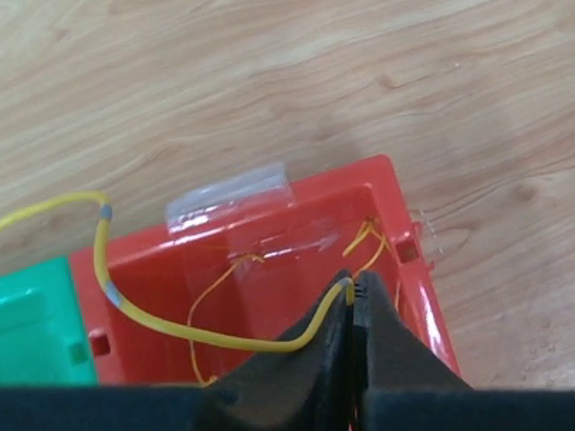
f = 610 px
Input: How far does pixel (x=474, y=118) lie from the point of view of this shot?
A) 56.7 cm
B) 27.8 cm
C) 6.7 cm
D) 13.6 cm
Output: B
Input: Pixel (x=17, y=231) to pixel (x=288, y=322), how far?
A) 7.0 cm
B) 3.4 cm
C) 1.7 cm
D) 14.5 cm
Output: D
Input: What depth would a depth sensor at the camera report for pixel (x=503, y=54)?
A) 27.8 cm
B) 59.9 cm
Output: A
